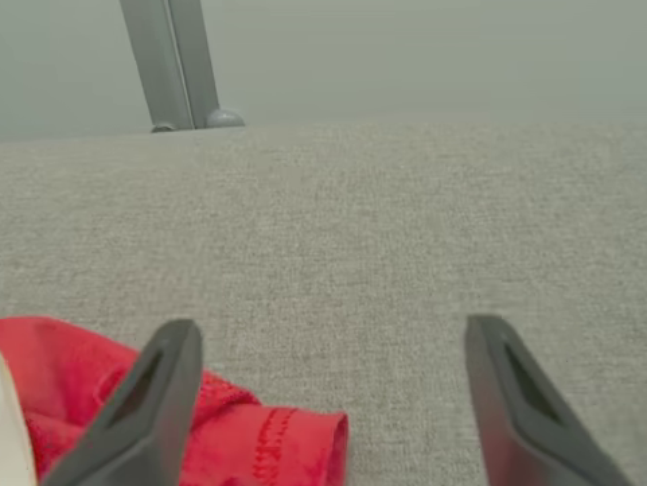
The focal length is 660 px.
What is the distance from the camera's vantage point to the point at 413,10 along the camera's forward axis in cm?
61.5

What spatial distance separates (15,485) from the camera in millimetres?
127

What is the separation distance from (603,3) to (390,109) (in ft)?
0.684

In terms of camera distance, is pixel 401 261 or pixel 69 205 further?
pixel 69 205

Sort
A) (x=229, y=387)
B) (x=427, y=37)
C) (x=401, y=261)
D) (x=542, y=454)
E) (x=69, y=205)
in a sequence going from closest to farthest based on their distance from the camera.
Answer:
(x=542, y=454), (x=229, y=387), (x=401, y=261), (x=69, y=205), (x=427, y=37)

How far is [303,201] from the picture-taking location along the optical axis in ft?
0.926

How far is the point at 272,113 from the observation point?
68.0 centimetres

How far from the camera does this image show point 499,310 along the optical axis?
21.4 cm

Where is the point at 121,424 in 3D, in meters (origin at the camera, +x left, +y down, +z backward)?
(0.026, 0.024, -0.084)

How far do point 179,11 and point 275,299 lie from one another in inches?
18.71

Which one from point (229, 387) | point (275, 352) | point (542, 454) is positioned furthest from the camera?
point (275, 352)

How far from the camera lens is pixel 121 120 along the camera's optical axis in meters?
0.676

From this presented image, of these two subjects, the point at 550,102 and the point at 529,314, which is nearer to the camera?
the point at 529,314

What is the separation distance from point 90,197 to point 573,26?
1.607 feet

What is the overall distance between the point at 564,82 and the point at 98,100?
45.1cm

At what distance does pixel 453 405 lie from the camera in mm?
182

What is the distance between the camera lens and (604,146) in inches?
12.28

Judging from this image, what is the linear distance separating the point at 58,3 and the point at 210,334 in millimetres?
510

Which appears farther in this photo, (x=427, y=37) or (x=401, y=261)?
(x=427, y=37)

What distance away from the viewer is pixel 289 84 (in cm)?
66.2

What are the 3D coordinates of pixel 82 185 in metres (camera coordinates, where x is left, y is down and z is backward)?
(0.113, -0.027, -0.312)

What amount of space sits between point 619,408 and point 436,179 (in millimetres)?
137

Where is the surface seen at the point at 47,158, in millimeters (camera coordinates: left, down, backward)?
(143, -43, -344)
